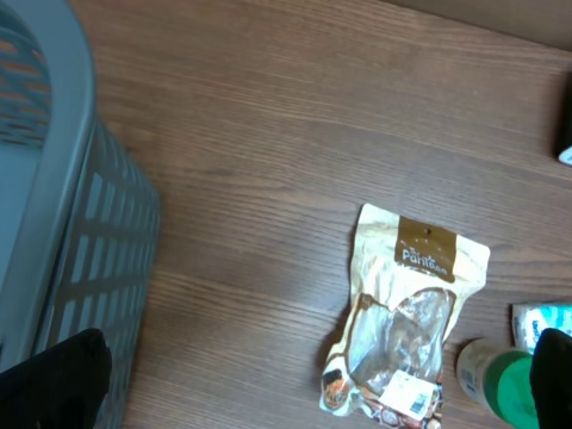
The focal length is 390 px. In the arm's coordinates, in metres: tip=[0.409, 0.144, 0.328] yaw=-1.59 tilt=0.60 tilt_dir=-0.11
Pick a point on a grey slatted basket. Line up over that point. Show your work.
Grey slatted basket: pixel (38, 198)
Spot straight below the gripper: (279, 289)
Error right in the image ≈ -0.100 m
Error up in the image ≈ 0.048 m
Image right, in the arm's axes = (cos(yaw), sin(yaw)) = (cos(-1.59), sin(-1.59)) = (-0.019, -1.000)
Image up, in the arm's axes = (-sin(yaw), cos(yaw)) = (1.000, -0.019)
Move = error right × image right + error up × image up = -0.100 × (-0.019, -1.000) + 0.048 × (1.000, -0.019) = (0.050, 0.099) m
Goal = tip + move = (0.409, 0.144) + (0.050, 0.099) = (0.459, 0.243) m
Length of the move = √(0.050² + 0.099²) = 0.111 m
Lined up already (within 0.02 m)? 0.111 ≥ 0.02, so no
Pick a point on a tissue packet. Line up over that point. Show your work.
Tissue packet: pixel (567, 317)
Spot straight below the gripper: (279, 289)
Error right in the image ≈ 0.305 m
Error up in the image ≈ -0.026 m
Image right, in the arm's axes = (cos(yaw), sin(yaw)) = (cos(-1.59), sin(-1.59)) = (-0.019, -1.000)
Image up, in the arm's axes = (-sin(yaw), cos(yaw)) = (1.000, -0.019)
Move = error right × image right + error up × image up = 0.305 × (-0.019, -1.000) + (-0.026) × (1.000, -0.019) = (-0.032, -0.305) m
Goal = tip + move = (0.409, 0.144) + (-0.032, -0.305) = (0.377, -0.161) m
Length of the move = √((-0.032)² + (-0.305)²) = 0.307 m
Lined up already (within 0.02 m)? 0.307 ≥ 0.02, so no
